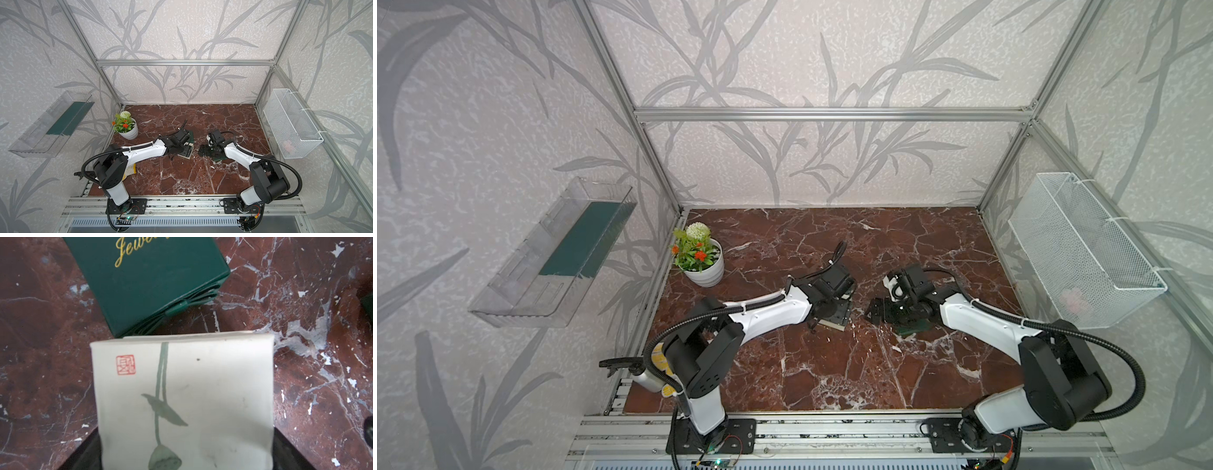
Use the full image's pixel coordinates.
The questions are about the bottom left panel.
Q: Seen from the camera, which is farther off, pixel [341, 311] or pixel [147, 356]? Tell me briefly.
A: Probably pixel [341, 311].
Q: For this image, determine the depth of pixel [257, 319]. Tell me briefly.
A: That's 14.9 cm.
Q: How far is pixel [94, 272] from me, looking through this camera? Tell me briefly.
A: Somewhere near 10.7 cm.
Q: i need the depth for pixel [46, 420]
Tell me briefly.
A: The depth is 14.8 cm.
